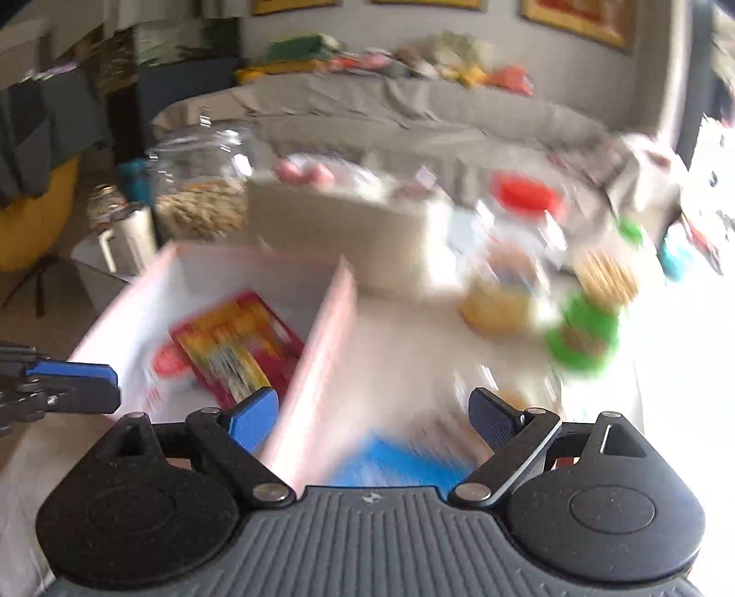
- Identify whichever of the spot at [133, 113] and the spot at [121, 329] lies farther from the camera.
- the spot at [133, 113]
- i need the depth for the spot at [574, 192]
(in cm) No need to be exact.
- roughly 112 centimeters
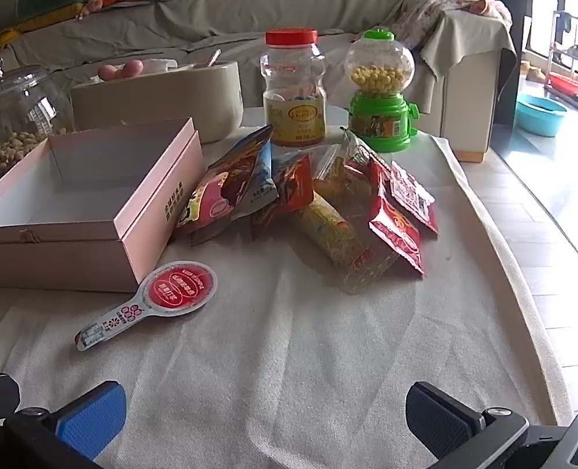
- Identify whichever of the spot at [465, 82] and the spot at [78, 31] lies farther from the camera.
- the spot at [78, 31]
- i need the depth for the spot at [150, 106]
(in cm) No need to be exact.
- roughly 51 centimeters
